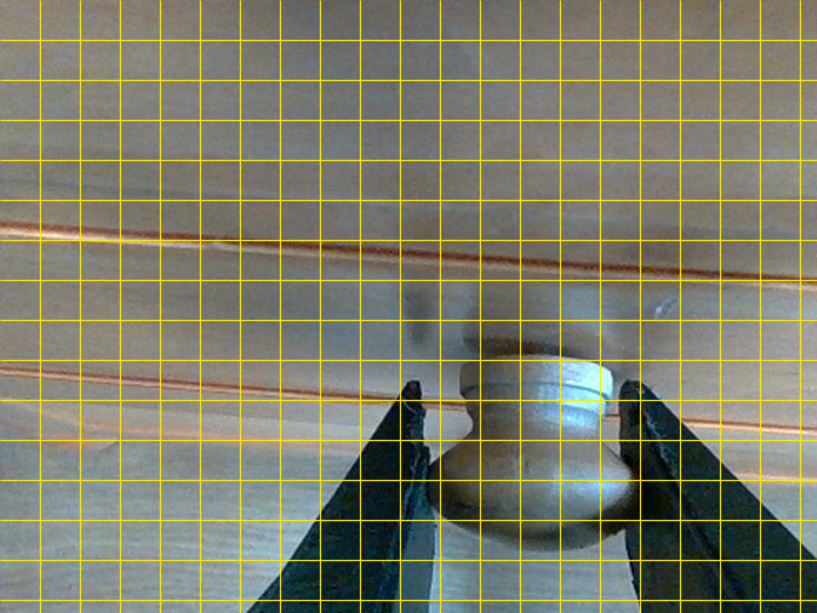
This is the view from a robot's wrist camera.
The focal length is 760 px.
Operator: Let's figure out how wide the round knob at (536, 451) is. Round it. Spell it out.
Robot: two centimetres
